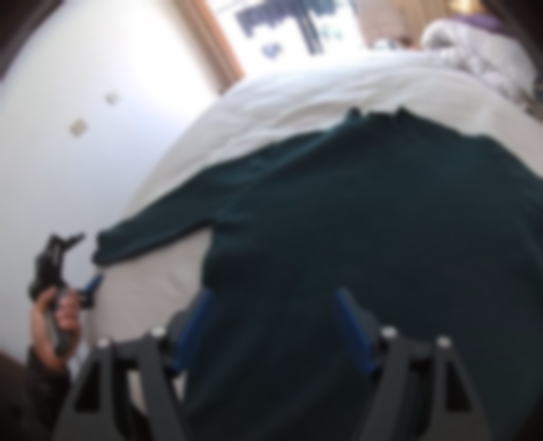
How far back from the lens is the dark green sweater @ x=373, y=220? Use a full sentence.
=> In this image, the depth of the dark green sweater @ x=373, y=220 is roughly 16.2 centimetres.
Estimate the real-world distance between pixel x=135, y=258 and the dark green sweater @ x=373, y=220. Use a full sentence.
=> The real-world distance between pixel x=135, y=258 and the dark green sweater @ x=373, y=220 is approximately 28.9 centimetres.
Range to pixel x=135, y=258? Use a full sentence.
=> From where the picture was taken, pixel x=135, y=258 is about 24.5 centimetres away.
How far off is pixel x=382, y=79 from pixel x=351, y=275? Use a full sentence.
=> A straight line from pixel x=351, y=275 to pixel x=382, y=79 would be 60.5 centimetres long.
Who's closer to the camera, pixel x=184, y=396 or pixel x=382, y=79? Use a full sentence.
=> Out of pixel x=184, y=396 and pixel x=382, y=79, closest to the camera is pixel x=184, y=396.
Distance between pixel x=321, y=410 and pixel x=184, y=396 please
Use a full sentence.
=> The distance separating pixel x=321, y=410 and pixel x=184, y=396 is roughly 10.8 centimetres.
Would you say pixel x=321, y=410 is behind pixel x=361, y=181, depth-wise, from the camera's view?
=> no
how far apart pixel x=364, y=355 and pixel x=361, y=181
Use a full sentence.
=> The 3D distance between pixel x=364, y=355 and pixel x=361, y=181 comes to 16.8 centimetres.
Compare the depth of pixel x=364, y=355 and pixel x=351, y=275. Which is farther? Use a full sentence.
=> Between pixel x=364, y=355 and pixel x=351, y=275, the one lying at greater depth is pixel x=351, y=275.
